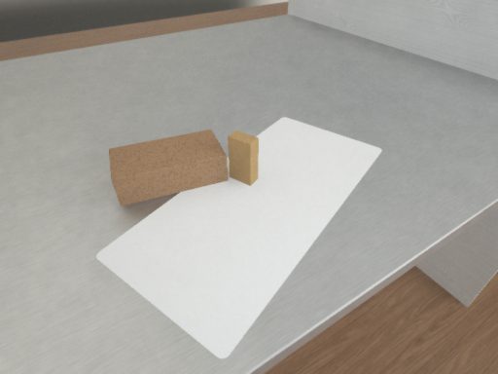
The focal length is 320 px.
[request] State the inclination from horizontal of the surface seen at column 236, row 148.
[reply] ~90 deg
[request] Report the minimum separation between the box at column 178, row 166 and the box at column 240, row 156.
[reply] ~0.5 centimeters
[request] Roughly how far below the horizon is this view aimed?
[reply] ~40 deg
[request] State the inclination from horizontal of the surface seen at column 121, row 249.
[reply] ~0 deg
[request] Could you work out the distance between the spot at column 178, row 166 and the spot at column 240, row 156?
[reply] ~9.6 centimeters
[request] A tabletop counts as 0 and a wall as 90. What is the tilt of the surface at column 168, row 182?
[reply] ~90 deg
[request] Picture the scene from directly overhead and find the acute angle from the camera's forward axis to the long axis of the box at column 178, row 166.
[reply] ~69 deg
